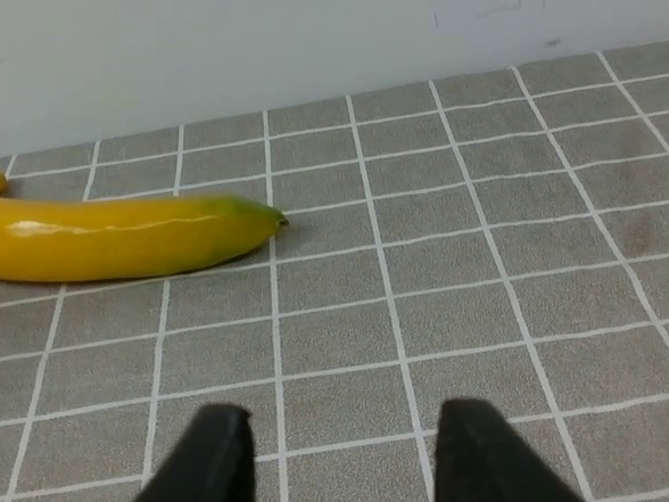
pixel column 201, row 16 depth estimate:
55.3 centimetres
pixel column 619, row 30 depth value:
58.0 centimetres
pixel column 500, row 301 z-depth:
41.2 centimetres
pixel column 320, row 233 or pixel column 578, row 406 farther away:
pixel column 320, row 233
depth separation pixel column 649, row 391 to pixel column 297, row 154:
17.5 centimetres
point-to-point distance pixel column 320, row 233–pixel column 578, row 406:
15.6 centimetres
